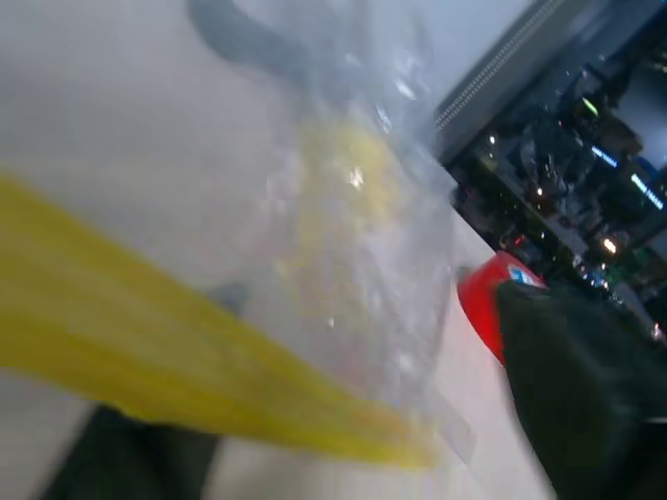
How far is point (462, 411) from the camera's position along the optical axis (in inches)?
8.68

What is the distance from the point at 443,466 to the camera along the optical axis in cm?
18.0

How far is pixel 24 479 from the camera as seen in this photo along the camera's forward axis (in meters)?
0.09

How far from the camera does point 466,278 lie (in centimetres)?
35.4

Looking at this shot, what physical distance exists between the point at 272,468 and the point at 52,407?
0.07 m

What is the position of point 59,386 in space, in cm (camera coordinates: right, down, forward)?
(-7.2, 3.6, 10.7)

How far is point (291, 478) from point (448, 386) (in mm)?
129

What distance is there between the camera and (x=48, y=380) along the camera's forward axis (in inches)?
4.18

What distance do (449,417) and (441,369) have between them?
3.4cm

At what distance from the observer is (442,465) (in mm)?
180

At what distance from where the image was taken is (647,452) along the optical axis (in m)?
0.06

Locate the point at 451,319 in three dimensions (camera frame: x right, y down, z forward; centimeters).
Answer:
(9.0, 5.1, 30.2)

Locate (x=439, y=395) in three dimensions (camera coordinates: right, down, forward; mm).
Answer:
(59, 78, 218)

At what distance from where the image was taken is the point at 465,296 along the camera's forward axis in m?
0.34

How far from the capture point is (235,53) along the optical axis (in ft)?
1.20

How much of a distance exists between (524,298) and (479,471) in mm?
148
